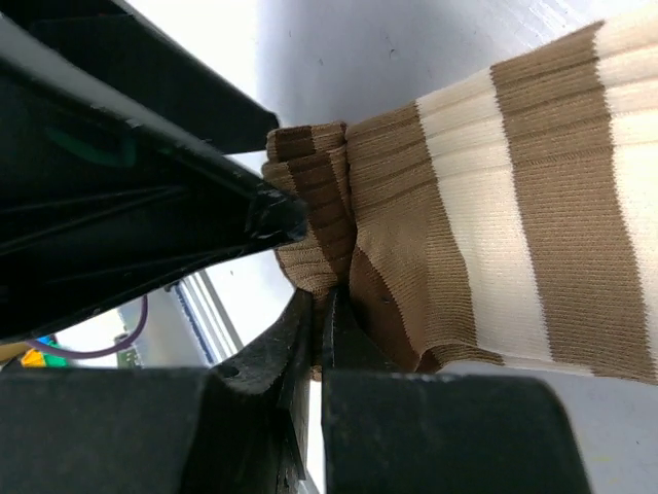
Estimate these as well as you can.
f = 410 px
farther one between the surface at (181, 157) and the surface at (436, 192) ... the surface at (436, 192)
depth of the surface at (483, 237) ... 10.6cm
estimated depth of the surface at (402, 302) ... 12.4cm
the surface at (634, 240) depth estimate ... 8.1cm
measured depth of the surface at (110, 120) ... 7.7cm
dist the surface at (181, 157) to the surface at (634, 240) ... 9.7cm
